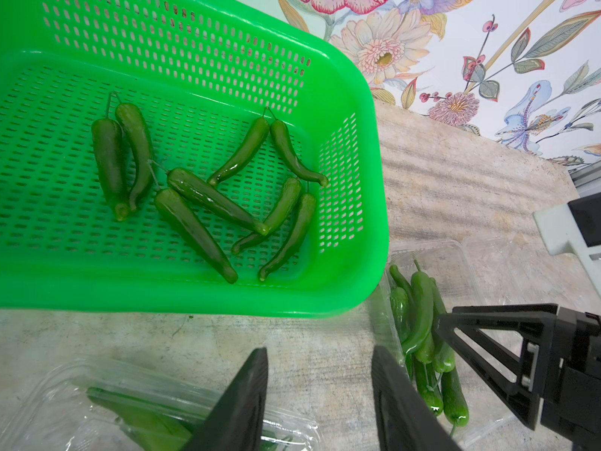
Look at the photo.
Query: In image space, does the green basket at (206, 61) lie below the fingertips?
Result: no
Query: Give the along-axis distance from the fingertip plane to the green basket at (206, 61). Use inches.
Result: 9.7 in
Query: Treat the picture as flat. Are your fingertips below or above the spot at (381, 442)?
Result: above
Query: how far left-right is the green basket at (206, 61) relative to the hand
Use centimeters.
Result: left: 12.2 cm
